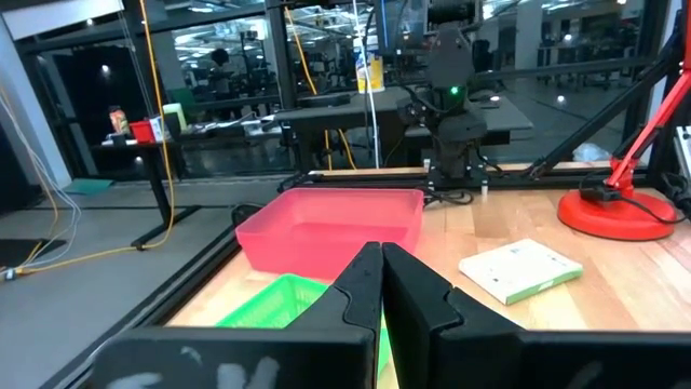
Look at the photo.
**Given the spot at (252, 68) and the spot at (87, 311), return the one farther from the camera.**
the spot at (252, 68)

**Work out how far the spot at (513, 58) is from the camera's viewpoint. I need it in feet. No need to be exact. Write numbers in words.**
ten feet

**Give me the range from the camera to the spot at (568, 56). I need it in feet. No need to be exact. Write numbers in words.**
ten feet

**What is the distance between the camera and the spot at (14, 152) in feet? No need to be exact. Write numbers in words.**
twelve feet

**Say which is nearer to the lens: the spot at (221, 108) or the spot at (564, 371).**
the spot at (564, 371)

